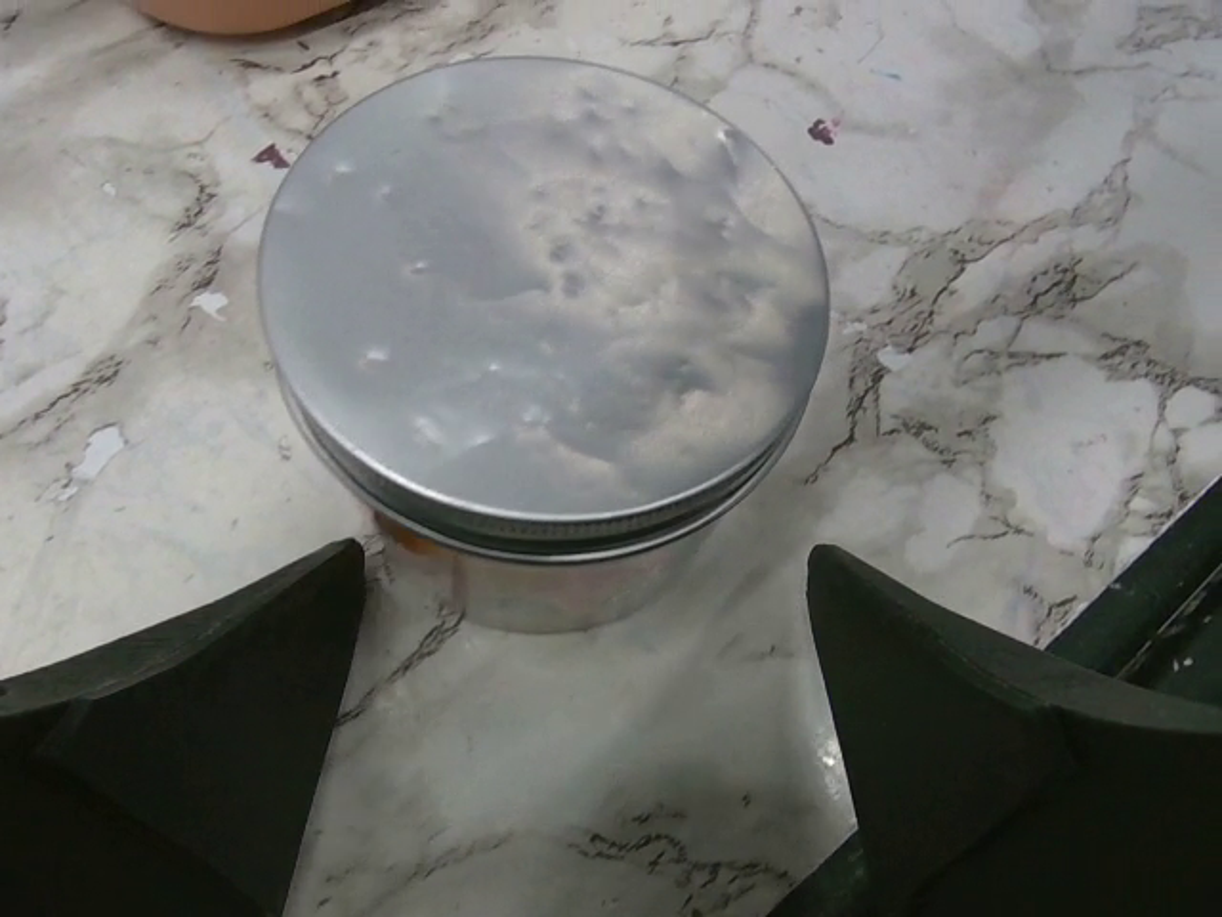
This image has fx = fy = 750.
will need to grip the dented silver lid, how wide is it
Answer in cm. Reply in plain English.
About 7.8cm across.
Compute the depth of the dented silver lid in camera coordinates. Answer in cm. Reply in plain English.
Approximately 10.5cm.
